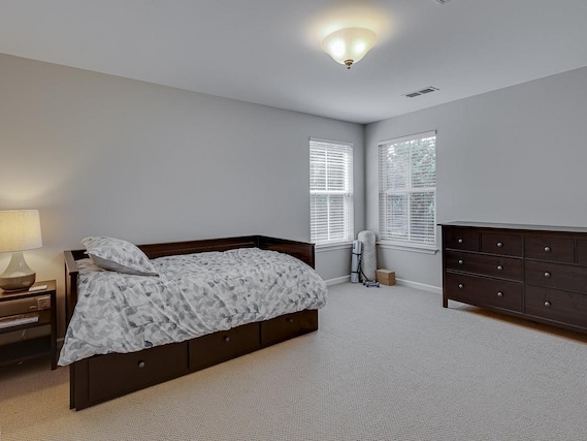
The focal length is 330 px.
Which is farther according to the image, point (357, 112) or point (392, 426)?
point (357, 112)

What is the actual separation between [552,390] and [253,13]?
3142 millimetres

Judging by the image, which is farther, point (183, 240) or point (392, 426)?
point (183, 240)

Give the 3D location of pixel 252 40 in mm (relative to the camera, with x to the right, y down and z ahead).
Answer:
(-315, -1358, 2504)

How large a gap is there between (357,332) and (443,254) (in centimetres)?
149

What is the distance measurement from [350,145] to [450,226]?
6.69 ft

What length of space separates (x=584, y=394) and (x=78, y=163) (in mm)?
4230

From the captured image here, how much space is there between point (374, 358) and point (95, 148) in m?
3.09

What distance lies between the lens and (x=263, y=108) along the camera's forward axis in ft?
13.8

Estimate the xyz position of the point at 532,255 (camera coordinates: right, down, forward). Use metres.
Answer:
(2.27, 0.33, 3.24)

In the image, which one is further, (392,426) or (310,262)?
(310,262)

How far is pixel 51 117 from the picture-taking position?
283cm

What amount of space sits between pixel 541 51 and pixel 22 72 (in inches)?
170

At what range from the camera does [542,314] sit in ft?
10.5

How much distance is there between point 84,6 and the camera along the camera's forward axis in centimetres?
202

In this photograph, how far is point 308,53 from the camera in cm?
274

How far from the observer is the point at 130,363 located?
218cm

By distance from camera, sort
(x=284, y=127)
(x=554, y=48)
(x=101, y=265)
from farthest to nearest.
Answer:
(x=284, y=127) > (x=554, y=48) > (x=101, y=265)

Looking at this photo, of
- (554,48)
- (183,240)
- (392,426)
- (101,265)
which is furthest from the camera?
(183,240)

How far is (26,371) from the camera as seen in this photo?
247cm

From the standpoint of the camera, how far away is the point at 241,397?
84.5 inches

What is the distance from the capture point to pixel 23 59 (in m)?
2.70

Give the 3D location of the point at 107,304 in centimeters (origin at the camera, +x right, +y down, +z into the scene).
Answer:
(-118, 53, 208)
